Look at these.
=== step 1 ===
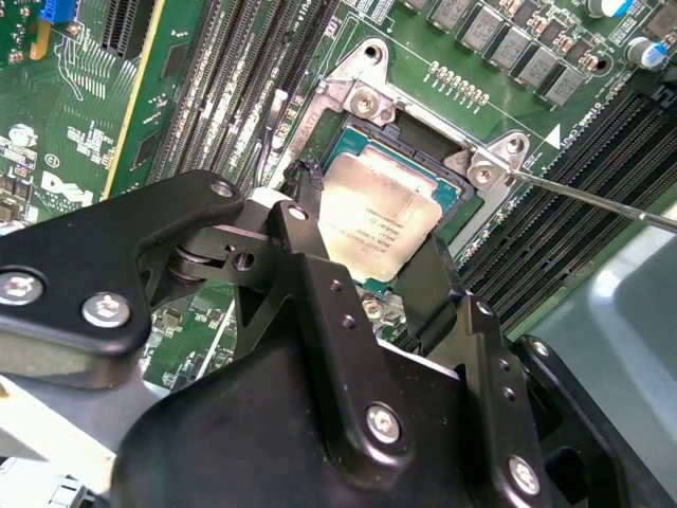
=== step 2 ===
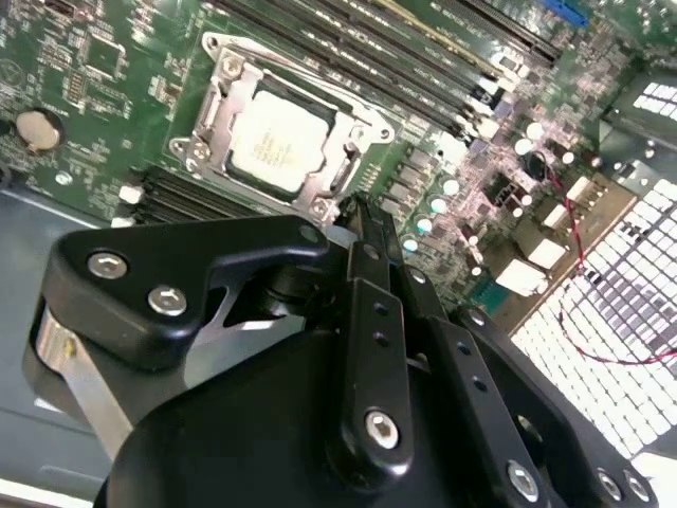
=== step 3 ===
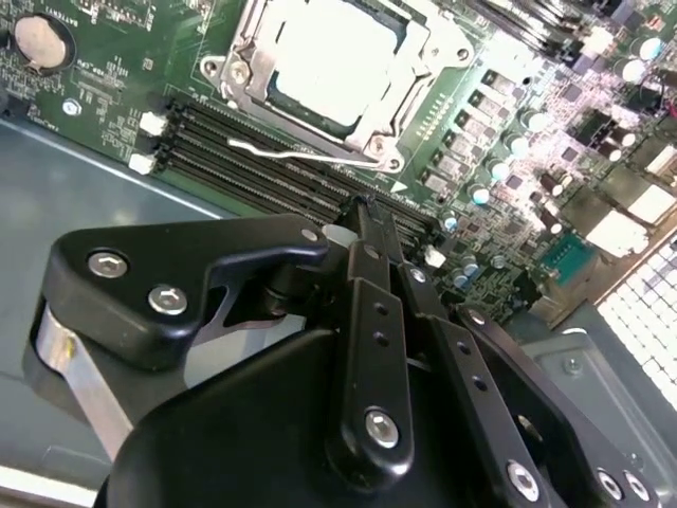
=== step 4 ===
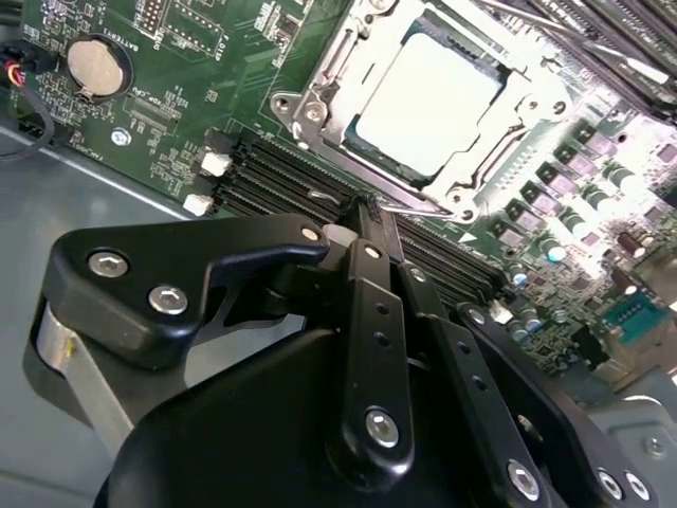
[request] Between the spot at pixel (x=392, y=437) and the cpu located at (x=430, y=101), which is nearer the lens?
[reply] spot at pixel (x=392, y=437)
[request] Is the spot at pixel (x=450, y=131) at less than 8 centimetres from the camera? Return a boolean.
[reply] false
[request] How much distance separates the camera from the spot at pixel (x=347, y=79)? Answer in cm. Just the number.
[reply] 15.5
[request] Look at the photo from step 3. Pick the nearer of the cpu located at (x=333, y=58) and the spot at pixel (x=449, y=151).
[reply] cpu located at (x=333, y=58)
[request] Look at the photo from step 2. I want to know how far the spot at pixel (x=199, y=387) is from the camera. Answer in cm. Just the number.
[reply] 6.7
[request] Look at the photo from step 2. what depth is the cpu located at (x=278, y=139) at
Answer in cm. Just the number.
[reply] 21.3
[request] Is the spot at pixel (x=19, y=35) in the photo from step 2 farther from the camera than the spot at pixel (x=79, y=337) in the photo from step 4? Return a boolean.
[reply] true
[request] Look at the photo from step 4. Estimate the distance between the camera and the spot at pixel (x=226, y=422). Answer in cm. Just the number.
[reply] 6.2
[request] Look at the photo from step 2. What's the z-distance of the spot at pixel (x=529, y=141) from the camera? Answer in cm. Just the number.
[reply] 21.3
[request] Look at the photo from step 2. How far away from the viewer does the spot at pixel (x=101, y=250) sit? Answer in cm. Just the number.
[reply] 7.7
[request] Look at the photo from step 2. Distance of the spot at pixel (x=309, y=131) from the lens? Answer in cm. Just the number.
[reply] 21.1
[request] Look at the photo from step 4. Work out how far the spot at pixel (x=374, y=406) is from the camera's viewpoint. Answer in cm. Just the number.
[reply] 6.8
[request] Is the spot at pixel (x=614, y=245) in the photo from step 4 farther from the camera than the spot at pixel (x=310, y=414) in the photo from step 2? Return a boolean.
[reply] true
